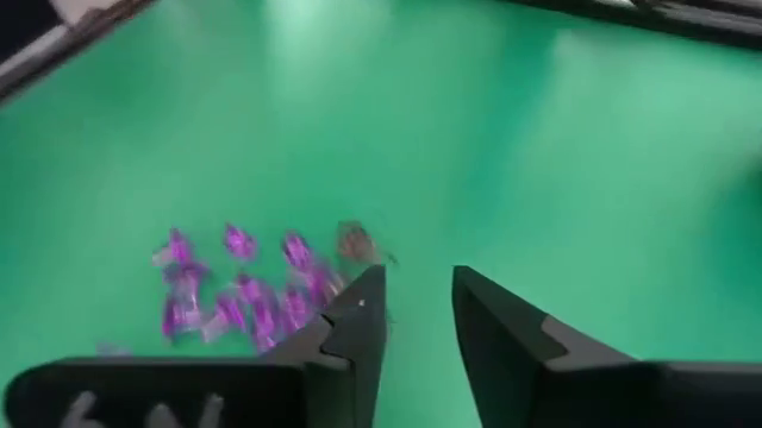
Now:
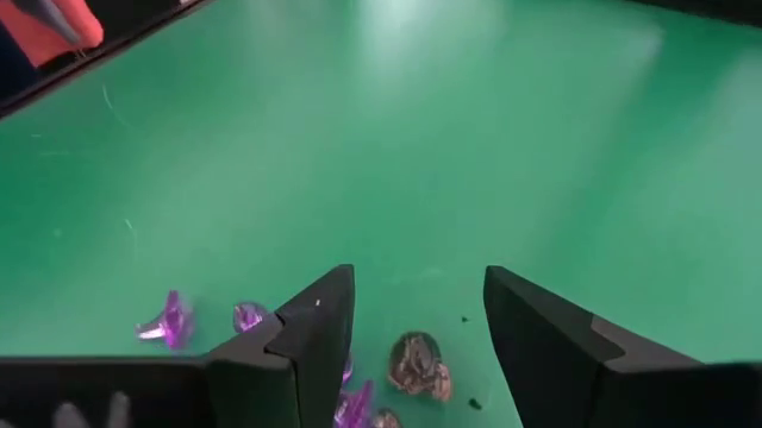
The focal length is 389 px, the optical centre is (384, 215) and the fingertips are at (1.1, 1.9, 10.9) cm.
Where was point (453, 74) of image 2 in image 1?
[355, 62]
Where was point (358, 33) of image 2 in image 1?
[270, 33]
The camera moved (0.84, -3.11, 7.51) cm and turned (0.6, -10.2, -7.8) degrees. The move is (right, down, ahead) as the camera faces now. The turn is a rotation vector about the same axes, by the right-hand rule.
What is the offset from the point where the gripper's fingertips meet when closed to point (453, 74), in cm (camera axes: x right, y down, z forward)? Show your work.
In image 1: (355, 62)
Lens distortion: small
With the camera's turn undone = (355, 62) rotated by (-0.6, 10.2, 7.8) degrees = (445, 68)
Parallax in x = 445 - 453 = -8 px, too small to triangulate
Estimated depth ≈ 25.3 cm
Right of the camera = (x - centre x) · depth / focal length = (453 - 384) · 25.3 / 389 = 4.5 cm
Down from the camera = (y - centre y) · depth / focal length = (74 - 215) · 25.3 / 389 = -9.2 cm
From the fingertips = (right, down, depth) - fingertips = (4.5, -9.2, 25.3) - (1.1, 1.9, 10.9) = (3.4, -11.1, 14.4) cm
If I closed now, would that point be between the fingertips? no
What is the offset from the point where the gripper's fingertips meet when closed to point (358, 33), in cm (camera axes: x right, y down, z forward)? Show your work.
In image 1: (270, 33)
Lens distortion: small, but there's too little parallax to triangulate reliably
Estimated depth ≈ 28.6 cm
Right of the camera = (x - centre x) · depth / focal length = (358 - 384) · 28.6 / 389 = -1.9 cm
Down from the camera = (y - centre y) · depth / focal length = (33 - 215) · 28.6 / 389 = -13.4 cm
From the fingertips = (right, down, depth) - fingertips = (-1.9, -13.4, 28.6) - (1.1, 1.9, 10.9) = (-3.0, -15.3, 17.7) cm
If I closed now, would that point be between the fingertips? no
